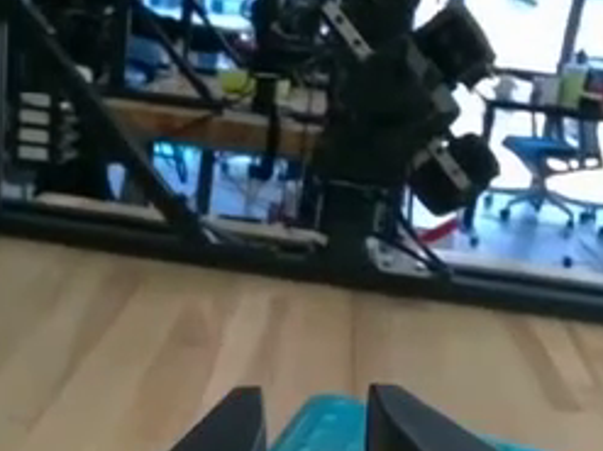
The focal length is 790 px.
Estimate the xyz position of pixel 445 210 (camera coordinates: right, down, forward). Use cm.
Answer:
(10.8, -1.0, 61.2)

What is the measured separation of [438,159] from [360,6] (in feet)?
0.409

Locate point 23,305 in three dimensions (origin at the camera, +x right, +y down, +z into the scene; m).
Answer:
(-0.212, 0.061, 0.591)

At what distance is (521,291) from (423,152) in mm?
223

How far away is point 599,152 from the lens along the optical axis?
155.01 inches

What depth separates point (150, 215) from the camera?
2.614 feet

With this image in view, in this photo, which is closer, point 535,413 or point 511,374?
point 535,413

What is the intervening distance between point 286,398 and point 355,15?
0.276 meters

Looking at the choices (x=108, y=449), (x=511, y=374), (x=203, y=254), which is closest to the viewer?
(x=108, y=449)

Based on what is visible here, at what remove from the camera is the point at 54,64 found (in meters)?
0.717

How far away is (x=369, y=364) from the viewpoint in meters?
0.583

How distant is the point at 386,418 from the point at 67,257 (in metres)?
0.658

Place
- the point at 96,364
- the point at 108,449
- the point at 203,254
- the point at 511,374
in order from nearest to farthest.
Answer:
1. the point at 108,449
2. the point at 96,364
3. the point at 511,374
4. the point at 203,254

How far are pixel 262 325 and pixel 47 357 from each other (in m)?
0.177

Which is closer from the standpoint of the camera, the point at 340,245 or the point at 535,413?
the point at 535,413

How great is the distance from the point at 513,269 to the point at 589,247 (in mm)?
3193

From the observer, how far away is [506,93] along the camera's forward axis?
4.000 metres

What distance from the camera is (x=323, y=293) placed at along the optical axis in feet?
2.366

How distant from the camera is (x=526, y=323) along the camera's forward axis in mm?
730

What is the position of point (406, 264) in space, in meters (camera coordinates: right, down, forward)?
(0.100, 0.039, 0.772)

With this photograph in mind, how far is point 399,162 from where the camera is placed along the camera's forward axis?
1.971 ft

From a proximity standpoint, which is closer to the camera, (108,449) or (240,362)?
(108,449)

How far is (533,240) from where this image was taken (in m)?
3.726
